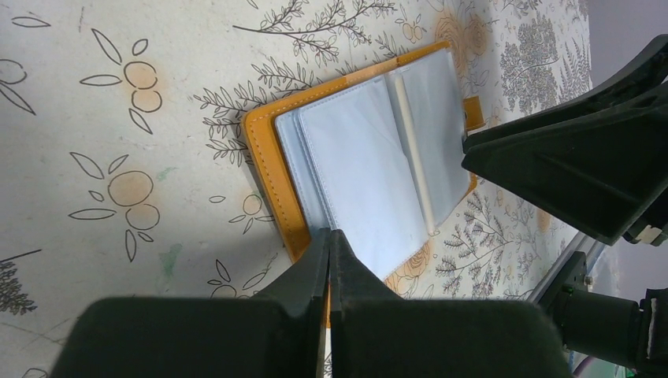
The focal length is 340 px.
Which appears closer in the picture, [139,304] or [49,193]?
[139,304]

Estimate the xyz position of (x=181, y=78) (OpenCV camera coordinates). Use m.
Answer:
(-0.054, -0.040, 0.117)

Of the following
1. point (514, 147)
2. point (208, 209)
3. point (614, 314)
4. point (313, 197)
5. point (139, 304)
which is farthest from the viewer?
point (614, 314)

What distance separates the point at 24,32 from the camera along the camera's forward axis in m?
0.091

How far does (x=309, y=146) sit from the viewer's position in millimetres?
140

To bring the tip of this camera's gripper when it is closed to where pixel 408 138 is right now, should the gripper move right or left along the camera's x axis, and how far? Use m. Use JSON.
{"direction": "right", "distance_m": 0.041}

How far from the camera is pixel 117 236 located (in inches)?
4.14

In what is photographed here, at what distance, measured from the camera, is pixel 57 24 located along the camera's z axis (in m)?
0.095

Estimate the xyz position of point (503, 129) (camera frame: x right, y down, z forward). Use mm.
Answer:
(106, -40, 213)

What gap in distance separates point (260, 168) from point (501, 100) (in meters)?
0.235

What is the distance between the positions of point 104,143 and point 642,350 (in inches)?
16.29

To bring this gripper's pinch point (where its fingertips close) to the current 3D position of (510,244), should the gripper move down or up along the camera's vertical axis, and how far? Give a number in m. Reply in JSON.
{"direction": "down", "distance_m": 0.027}

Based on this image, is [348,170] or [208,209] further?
[348,170]

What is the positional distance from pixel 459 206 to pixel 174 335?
0.760 ft

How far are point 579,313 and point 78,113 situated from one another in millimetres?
417

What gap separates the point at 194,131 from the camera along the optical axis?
12.0 centimetres

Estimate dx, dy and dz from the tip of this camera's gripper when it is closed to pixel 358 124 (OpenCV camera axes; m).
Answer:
(0.013, -0.050, 0.009)

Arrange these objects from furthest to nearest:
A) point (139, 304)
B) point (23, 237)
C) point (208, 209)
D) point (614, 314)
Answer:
point (614, 314), point (208, 209), point (23, 237), point (139, 304)

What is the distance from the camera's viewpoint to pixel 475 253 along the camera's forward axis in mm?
255

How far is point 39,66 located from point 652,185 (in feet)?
0.771

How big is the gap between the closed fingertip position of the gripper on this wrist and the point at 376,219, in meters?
0.029

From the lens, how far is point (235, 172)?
130 millimetres

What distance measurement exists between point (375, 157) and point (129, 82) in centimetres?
10.5

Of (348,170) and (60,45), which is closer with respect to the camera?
(60,45)

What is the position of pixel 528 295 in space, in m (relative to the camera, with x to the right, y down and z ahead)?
(0.187, 0.100, 0.326)

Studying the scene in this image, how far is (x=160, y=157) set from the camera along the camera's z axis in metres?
0.113

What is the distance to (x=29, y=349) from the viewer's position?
0.302ft
